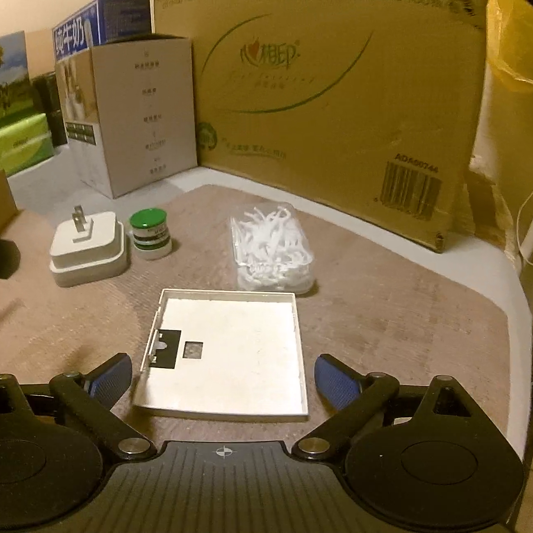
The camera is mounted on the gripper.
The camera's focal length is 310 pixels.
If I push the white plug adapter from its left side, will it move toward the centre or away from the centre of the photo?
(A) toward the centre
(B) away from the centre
(A) toward the centre
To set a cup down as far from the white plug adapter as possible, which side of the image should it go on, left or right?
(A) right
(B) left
(A) right
